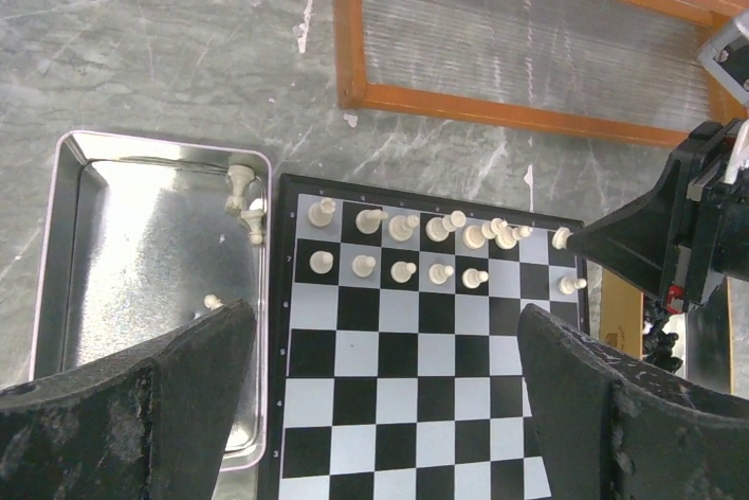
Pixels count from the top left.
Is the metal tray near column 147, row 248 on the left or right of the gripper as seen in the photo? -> left
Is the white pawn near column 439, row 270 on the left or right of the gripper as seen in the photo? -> right
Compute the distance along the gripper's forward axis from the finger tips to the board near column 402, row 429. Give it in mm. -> 31 mm in the pointing direction.
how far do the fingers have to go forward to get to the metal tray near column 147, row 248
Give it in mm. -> Around 109 mm to go.
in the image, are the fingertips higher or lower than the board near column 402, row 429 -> The fingertips are higher in the image.
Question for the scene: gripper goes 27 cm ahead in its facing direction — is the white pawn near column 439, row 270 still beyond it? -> no
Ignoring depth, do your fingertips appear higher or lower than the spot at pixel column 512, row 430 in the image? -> In the image, the fingertips appear higher than the spot at pixel column 512, row 430.
